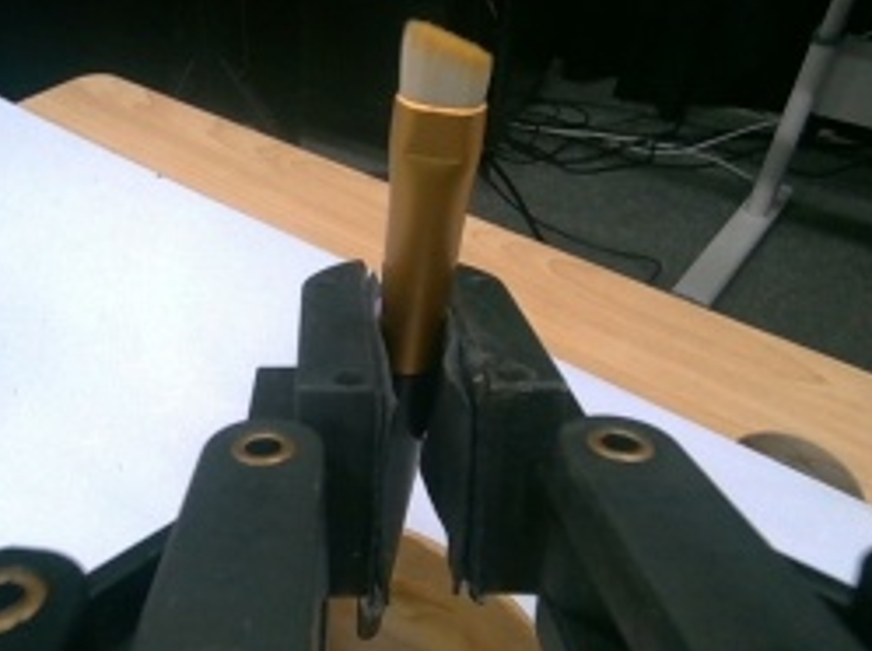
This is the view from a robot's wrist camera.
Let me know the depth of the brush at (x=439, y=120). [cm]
8.0 cm.
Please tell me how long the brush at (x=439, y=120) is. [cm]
4.0 cm.
